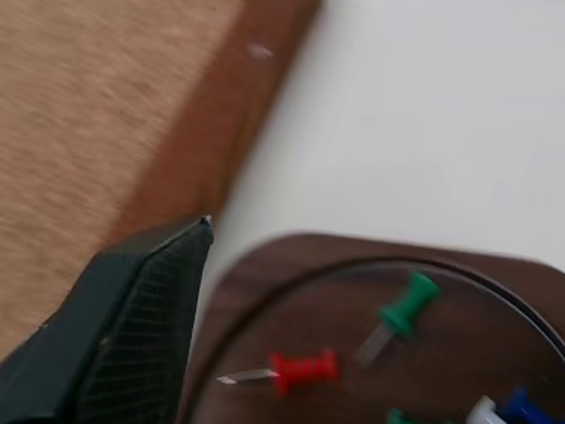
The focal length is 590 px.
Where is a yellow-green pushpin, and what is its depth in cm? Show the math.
Position in the image: (397, 318)
Opposite edges: (359, 362), (432, 282)
Size in pixels = sqrt((432 - 359)**2 + (362 - 282)**2) = 108 px
True size ~ 2.4 cm
Distance = focal length * true size / size in pixels = 590 * 2.4 / 108 = 13.1 cm
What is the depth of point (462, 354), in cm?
12.5
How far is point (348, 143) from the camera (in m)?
0.17
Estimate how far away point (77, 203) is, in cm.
15.2
